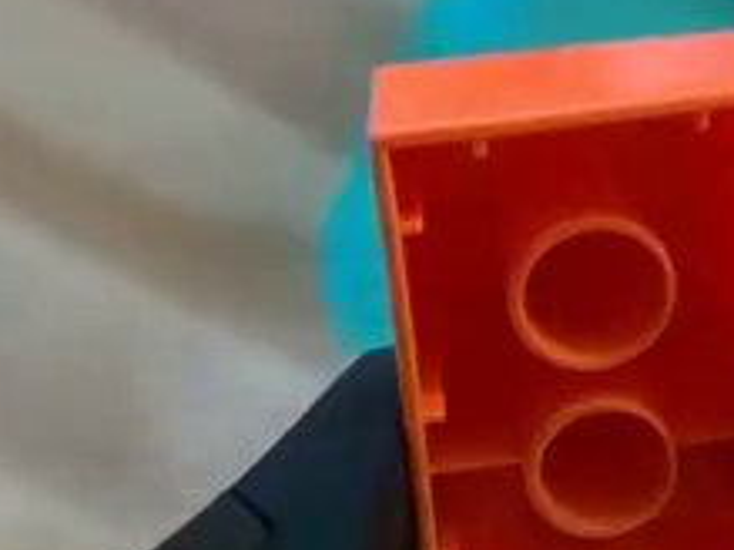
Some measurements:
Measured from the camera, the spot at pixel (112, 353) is 0.23 m away.
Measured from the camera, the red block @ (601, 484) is 0.09 m away.
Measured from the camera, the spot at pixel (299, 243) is 0.24 m away.
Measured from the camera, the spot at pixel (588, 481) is 0.09 m away.
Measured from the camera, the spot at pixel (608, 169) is 0.08 m away.
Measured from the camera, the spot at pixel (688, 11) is 0.25 m away.
